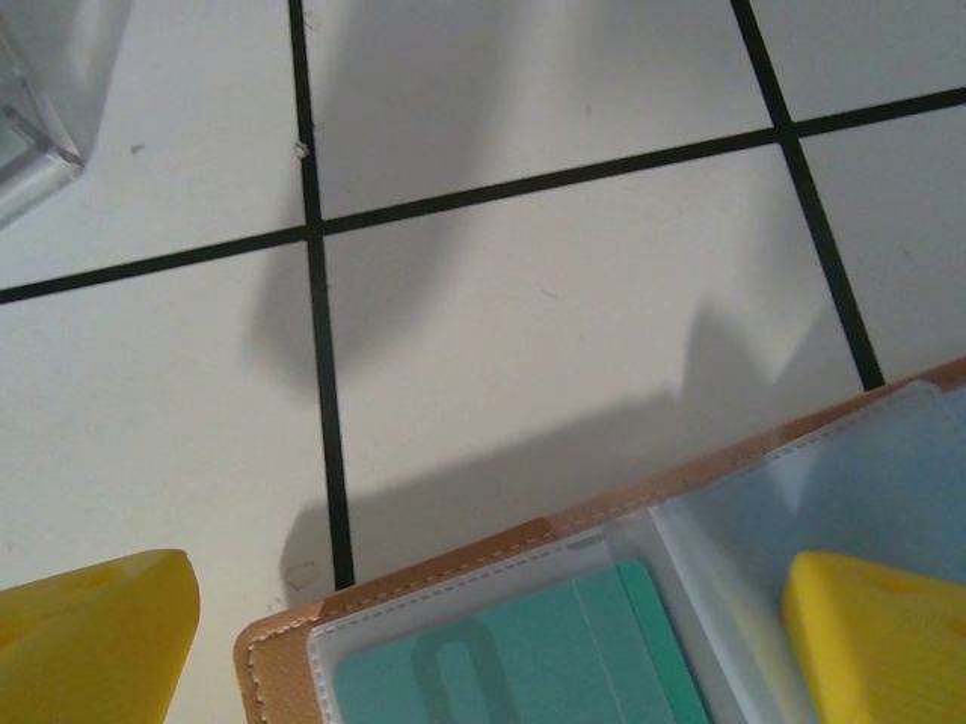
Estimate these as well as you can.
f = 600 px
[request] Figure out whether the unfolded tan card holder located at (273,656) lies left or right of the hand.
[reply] left
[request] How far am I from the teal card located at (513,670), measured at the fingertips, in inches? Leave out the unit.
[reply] 0.5
